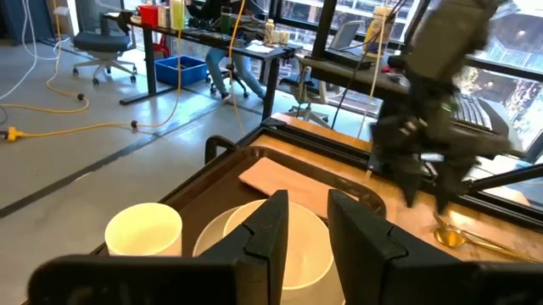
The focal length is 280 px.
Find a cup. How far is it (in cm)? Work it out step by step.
Location: (144, 229)
Endpoints: (106, 229), (181, 229)
Size in pixels = 181 − 106 = 75 px
Actual size ≈ 8.5 cm
Distance = focal length × actual size / size in pixels = 280 × 8.5 / 75 = 31.7 cm
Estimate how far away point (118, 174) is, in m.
1.76
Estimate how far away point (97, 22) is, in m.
3.14
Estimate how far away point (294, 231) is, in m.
0.42
